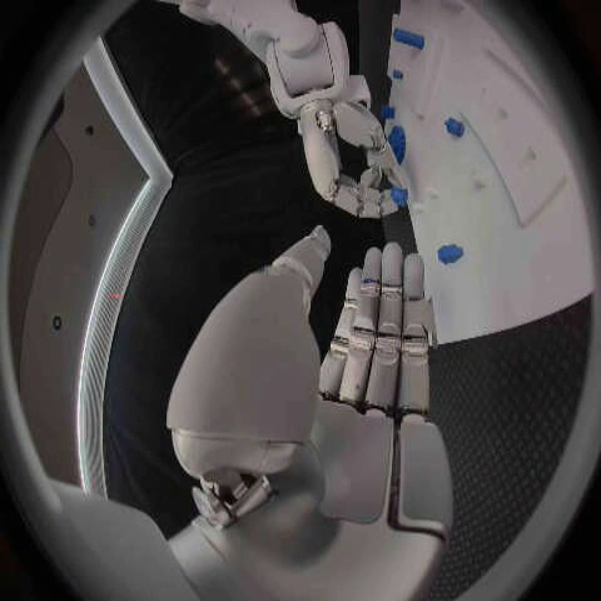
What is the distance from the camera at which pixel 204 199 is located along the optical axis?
1.089 meters

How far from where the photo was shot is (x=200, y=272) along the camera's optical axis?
0.874 m

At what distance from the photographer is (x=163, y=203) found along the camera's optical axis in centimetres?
114.9

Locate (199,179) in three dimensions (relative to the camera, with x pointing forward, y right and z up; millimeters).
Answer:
(1196, -932, 854)

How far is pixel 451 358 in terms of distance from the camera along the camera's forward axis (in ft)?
0.514

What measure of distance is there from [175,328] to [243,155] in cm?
124.5

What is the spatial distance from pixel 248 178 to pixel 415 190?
4.018 ft

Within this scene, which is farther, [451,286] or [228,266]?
[228,266]

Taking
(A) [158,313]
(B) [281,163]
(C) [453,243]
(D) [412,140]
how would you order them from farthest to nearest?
(B) [281,163], (A) [158,313], (D) [412,140], (C) [453,243]

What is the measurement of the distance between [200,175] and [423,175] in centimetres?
169.2

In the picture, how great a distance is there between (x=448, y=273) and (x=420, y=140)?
164mm

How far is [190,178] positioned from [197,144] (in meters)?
0.265

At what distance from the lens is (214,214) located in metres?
1.020

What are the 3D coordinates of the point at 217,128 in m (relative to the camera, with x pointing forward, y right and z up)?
(1.008, -0.715, 1.124)

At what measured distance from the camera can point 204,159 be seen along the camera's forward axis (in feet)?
4.002

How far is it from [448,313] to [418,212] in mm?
135

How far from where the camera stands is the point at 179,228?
39.83 inches

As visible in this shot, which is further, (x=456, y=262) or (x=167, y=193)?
(x=167, y=193)

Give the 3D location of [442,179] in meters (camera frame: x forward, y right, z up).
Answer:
(0.145, 0.168, 0.117)

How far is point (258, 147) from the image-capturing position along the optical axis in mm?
1228

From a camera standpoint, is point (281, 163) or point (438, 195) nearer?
point (438, 195)

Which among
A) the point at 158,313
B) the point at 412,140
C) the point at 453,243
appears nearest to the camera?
the point at 453,243

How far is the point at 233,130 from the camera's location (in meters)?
1.063
